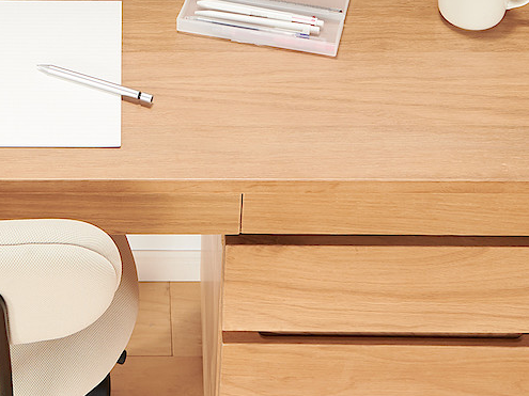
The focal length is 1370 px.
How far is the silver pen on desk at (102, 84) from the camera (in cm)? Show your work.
Edges: (38, 64), (152, 101)
Real span across the line of sight ≈ 14.6 cm
Apparent span = √((152 - 38)² + (101 - 64)²) = 120 px
Distance from the camera = focal length × real span / apparent span = 1370 × 14.6 / 120 = 166.7 cm
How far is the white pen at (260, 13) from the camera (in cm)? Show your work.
Edges: (197, 3), (323, 22)
Real span across the line of sight ≈ 16.6 cm
Apparent span = √((323 - 197)² + (22 - 3)²) = 127 px
Distance from the camera = focal length × real span / apparent span = 1370 × 16.6 / 127 = 179.1 cm
